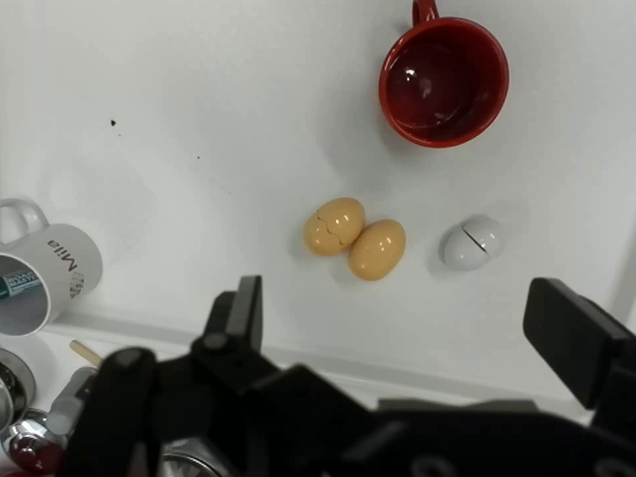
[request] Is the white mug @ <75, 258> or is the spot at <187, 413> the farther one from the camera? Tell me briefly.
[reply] The white mug @ <75, 258> is deeper.
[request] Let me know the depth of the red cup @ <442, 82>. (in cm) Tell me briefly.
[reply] 42.1 cm, roughly.
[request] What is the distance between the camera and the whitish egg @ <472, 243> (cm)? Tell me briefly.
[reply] The camera is 42.8 cm from the whitish egg @ <472, 243>.
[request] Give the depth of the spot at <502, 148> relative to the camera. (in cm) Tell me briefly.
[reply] The depth is 44.1 cm.
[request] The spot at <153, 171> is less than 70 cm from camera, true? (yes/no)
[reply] yes
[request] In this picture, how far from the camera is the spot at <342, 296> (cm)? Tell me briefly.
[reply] Somewhere near 49.5 cm.
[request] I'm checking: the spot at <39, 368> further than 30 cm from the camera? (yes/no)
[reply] yes
